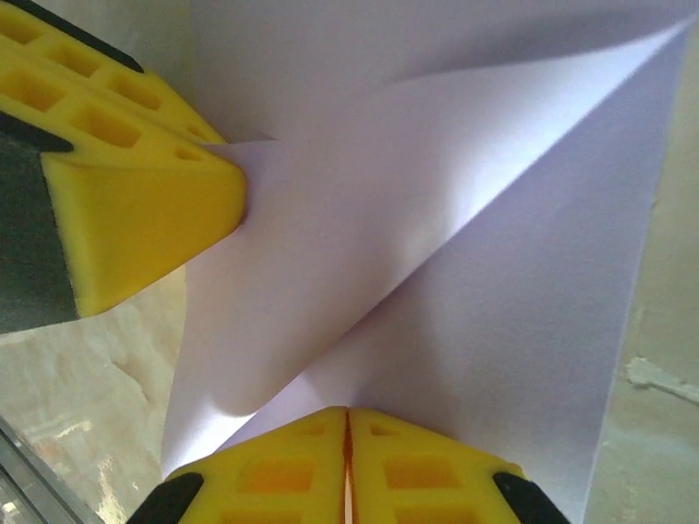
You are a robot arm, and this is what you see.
**Which one's nearer, point (19, 169) or point (320, 95)?**
point (19, 169)

**Is it point (611, 495) or point (376, 390) that's closer to the camera?**
point (611, 495)

**Give me the depth of point (166, 492). Roughly is fine. Write numbers in words.**
two inches

